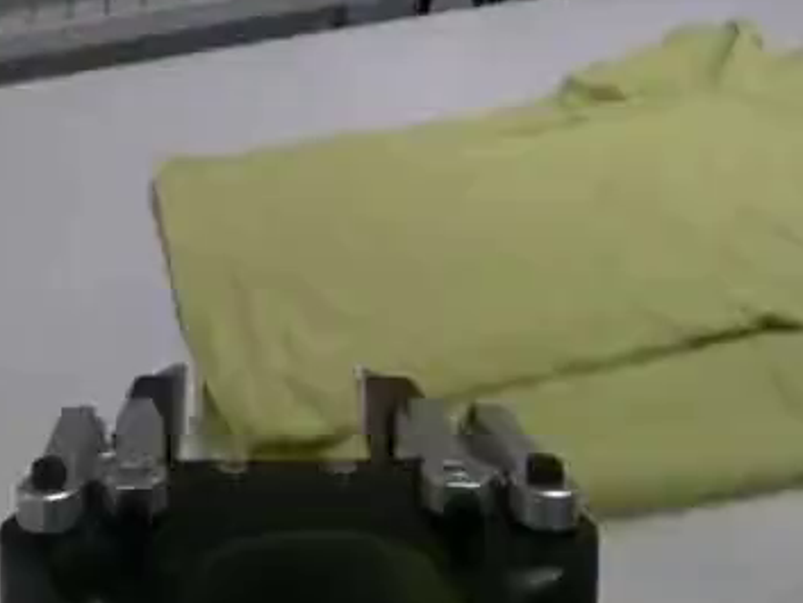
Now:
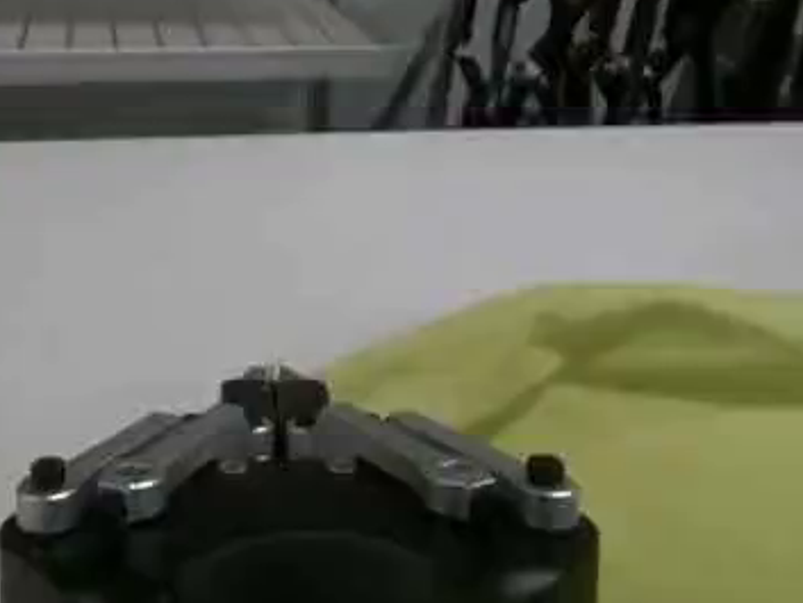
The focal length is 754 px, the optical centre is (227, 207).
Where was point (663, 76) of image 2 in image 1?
out of view
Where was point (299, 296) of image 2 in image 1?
[243, 135]
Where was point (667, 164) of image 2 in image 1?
[558, 20]
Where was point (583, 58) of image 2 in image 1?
out of view
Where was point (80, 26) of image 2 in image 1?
out of view
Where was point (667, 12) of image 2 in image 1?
out of view
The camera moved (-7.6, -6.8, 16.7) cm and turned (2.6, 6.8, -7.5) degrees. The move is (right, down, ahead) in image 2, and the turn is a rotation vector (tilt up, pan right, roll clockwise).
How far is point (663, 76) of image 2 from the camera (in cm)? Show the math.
Same point in image 1: out of view, so can't triangulate
Estimated depth ~ 139.8 cm
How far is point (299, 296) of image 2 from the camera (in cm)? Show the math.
Same point in image 1: (243, 135)
Lens distortion: small
With the camera's turn undone = (243, 135) rotated by (-2.6, -6.8, 7.5) degrees = (161, 166)
Shift in x = 161 - 299 = -138 px
Pixels from centre = 161 - 227 = -66 px
Depth = (focal length * move right - pixels from centre * move ahead) / shift = (754 * (-7.6) - (-66) * 16.7) / (-138) = (-5730.4 - (-1102.2)) / (-138) = -4628.2 / (-138) = 33.5 cm
